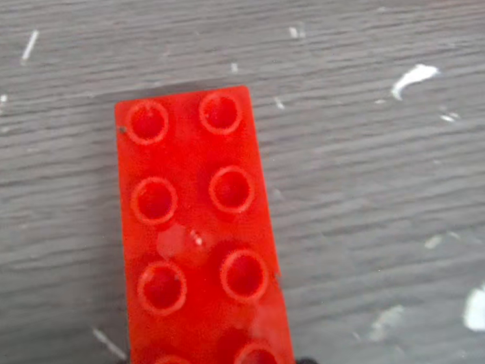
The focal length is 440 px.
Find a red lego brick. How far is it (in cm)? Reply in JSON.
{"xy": [207, 314], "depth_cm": 8.5}
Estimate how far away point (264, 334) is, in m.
0.084
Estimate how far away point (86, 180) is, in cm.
11.4
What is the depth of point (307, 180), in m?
0.118
